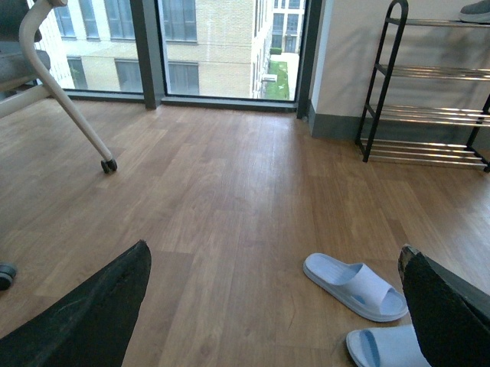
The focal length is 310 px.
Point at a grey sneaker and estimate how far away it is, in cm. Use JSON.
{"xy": [470, 11], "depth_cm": 114.3}
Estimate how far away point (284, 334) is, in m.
0.588
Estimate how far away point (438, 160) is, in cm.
121.6
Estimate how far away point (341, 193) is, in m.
1.005
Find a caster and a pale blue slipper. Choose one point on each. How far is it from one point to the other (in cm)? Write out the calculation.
Caster: pixel (109, 166), depth ≈ 109.8 cm
Pale blue slipper: pixel (353, 283), depth ≈ 65.0 cm
Gap across the image ≈ 77.2 cm
Depth gap = 109.8 - 65.0 = 44.8 cm
Straight-line distance = √(gap across the image² + depth gap²) = √(77.2² + 44.8²) = 89.3 cm
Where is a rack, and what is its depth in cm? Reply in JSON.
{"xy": [453, 154], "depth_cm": 128.7}
